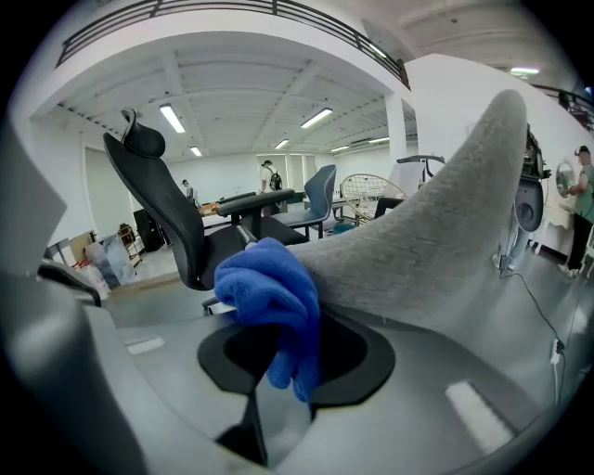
> Does the spot at pixel (238, 210) fall at a range of less than 20 in from the camera?
yes
> How far off is the spot at pixel (257, 274) from whoever took this picture?
2.9 in
> Would the spot at pixel (279, 268) be more than 7 in from the camera in this shot?
no
